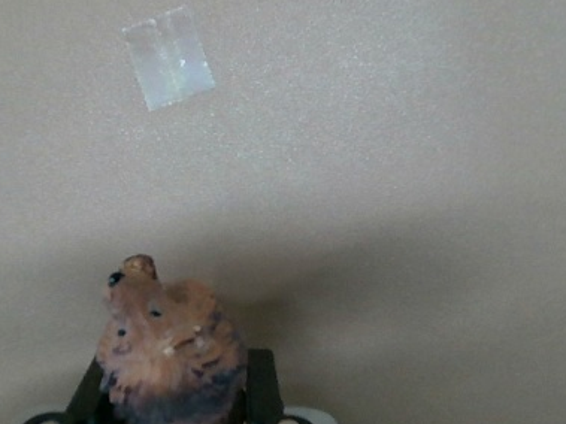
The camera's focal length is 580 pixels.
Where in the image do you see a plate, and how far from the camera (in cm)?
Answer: I'd need a view that shows the plate, and this one doesn't.
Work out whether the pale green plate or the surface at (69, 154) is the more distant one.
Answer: I don't see the pale green plate anywhere in the frame.
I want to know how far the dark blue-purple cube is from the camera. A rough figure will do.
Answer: I don't see any dark blue-purple cube in this image.
